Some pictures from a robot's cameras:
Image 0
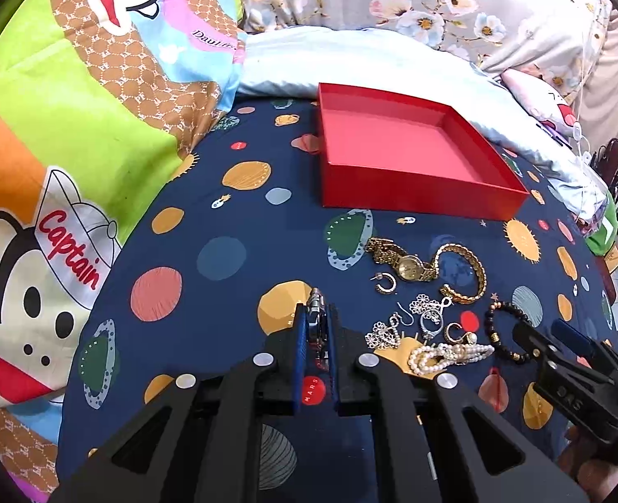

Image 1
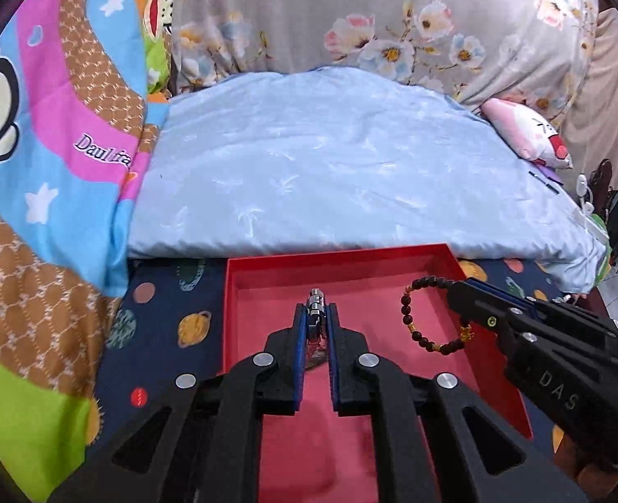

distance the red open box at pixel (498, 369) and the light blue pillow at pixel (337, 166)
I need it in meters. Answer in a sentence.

The red open box at pixel (498, 369) and the light blue pillow at pixel (337, 166) sit about 0.345 metres from each other.

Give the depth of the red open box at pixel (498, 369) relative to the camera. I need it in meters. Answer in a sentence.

The camera depth at the red open box at pixel (498, 369) is 0.173 metres.

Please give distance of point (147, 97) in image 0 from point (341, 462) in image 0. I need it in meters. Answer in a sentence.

The real-world distance between point (147, 97) in image 0 and point (341, 462) in image 0 is approximately 0.416 metres.

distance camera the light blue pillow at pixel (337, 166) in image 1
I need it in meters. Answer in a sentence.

From where the picture was taken, the light blue pillow at pixel (337, 166) in image 1 is about 0.374 metres away.

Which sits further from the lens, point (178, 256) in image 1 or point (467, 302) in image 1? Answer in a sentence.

Of point (467, 302) in image 1 and point (178, 256) in image 1, the camera is farther from point (178, 256) in image 1.

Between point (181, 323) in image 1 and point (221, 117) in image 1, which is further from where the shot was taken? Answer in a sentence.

Comparing point (221, 117) in image 1 with point (181, 323) in image 1, the object at greater depth is point (221, 117) in image 1.

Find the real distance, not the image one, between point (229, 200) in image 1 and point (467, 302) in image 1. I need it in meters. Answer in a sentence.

distance from point (229, 200) in image 1 to point (467, 302) in image 1 is roughly 0.276 metres

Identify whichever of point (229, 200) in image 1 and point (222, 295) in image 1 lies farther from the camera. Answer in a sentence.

Seen from the camera, of point (229, 200) in image 1 and point (222, 295) in image 1 the further one is point (229, 200) in image 1.

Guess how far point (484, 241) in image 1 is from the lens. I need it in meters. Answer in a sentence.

From the look of it, point (484, 241) in image 1 is 0.295 metres from the camera.

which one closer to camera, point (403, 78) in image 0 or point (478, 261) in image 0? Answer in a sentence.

From the camera's viewpoint, the closer of point (403, 78) in image 0 and point (478, 261) in image 0 is point (478, 261) in image 0.

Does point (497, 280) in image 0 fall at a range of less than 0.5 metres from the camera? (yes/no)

Yes.

